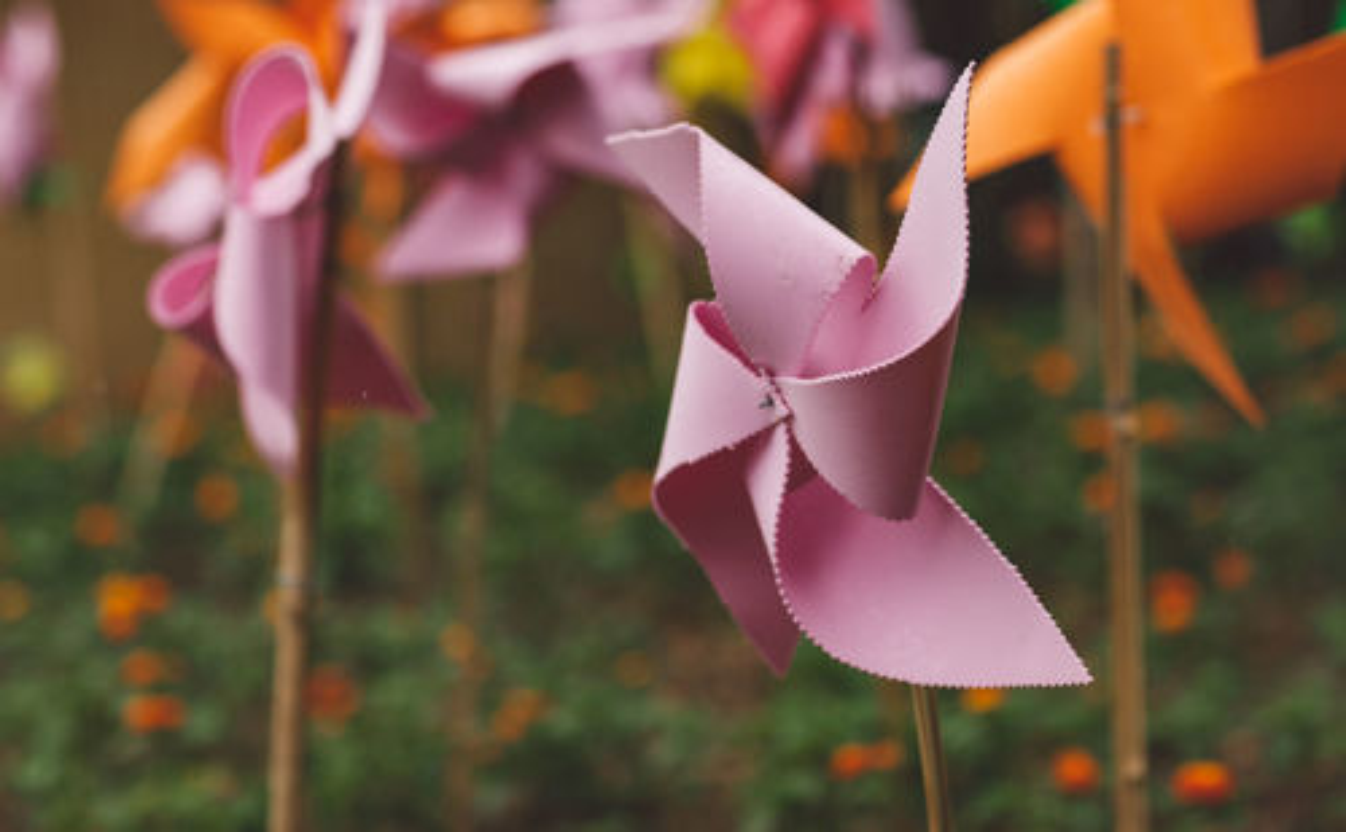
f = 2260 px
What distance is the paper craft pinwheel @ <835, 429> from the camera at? I'd estimate 701 millimeters.
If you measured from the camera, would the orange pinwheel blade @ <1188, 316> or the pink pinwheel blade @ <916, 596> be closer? It looks like the pink pinwheel blade is nearer.
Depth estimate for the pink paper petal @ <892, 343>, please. Approximately 704 millimeters.
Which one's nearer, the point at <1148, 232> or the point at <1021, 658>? I'd say the point at <1021, 658>.
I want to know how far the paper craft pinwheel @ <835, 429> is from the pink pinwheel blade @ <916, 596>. Looks like 60 millimeters.
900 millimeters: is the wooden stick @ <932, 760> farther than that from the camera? No
